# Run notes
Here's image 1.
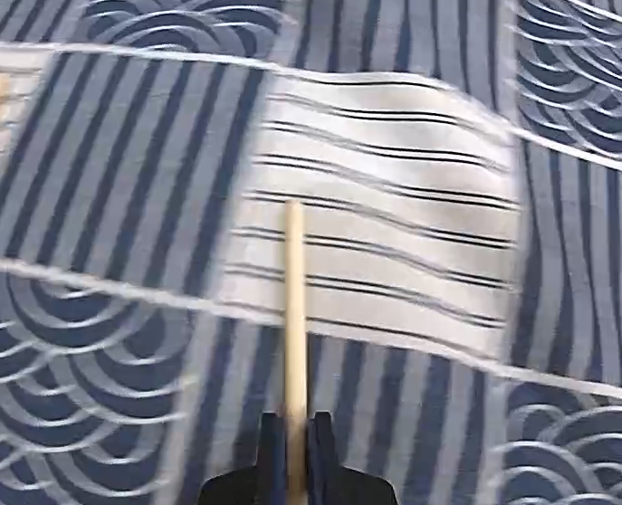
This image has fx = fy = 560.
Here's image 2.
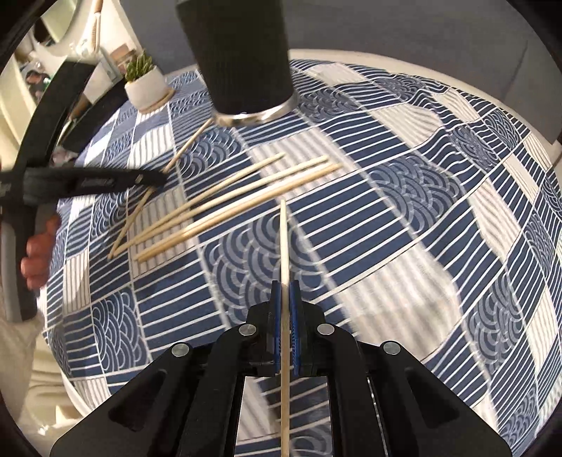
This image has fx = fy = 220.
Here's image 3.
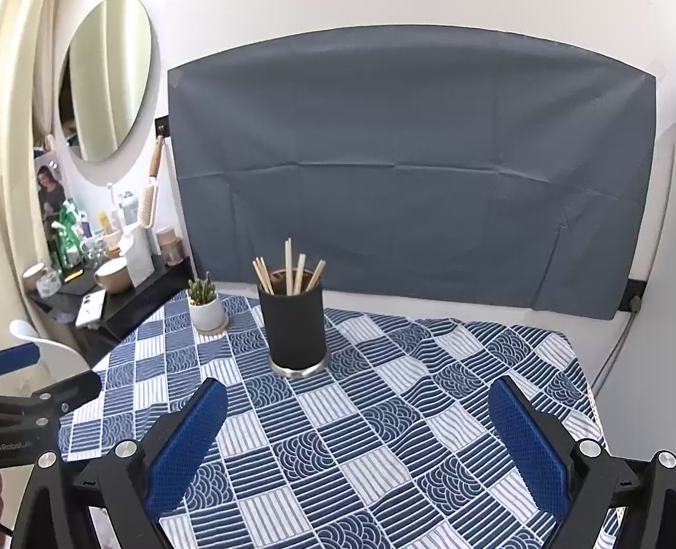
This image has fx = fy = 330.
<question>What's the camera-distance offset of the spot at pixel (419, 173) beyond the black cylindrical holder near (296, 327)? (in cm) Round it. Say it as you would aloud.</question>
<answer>Ten centimetres</answer>
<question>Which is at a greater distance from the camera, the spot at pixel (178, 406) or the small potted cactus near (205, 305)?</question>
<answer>The small potted cactus near (205, 305)</answer>
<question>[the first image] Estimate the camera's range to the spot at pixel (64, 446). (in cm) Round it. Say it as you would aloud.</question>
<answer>Twelve centimetres</answer>
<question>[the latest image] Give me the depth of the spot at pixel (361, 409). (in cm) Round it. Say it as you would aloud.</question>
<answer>Forty-seven centimetres</answer>
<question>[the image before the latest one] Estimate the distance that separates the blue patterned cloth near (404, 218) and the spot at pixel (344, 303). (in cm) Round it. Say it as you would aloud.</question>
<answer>Eight centimetres</answer>
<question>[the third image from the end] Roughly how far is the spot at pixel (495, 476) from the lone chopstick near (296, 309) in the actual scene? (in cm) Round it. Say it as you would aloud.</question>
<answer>Six centimetres</answer>
